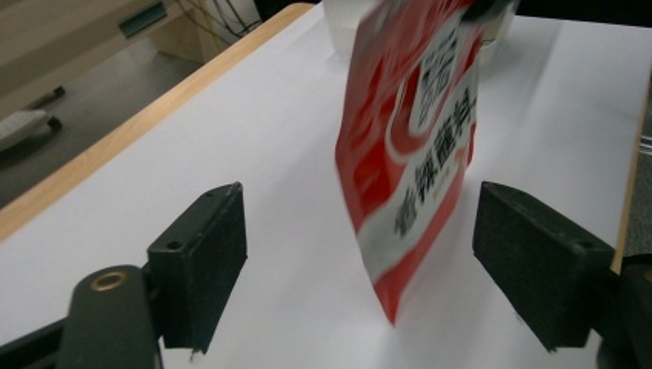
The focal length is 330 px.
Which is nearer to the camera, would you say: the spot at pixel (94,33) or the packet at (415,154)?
the packet at (415,154)

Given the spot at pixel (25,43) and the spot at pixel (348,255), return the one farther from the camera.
the spot at pixel (25,43)

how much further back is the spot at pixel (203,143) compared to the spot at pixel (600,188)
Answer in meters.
~0.118 m

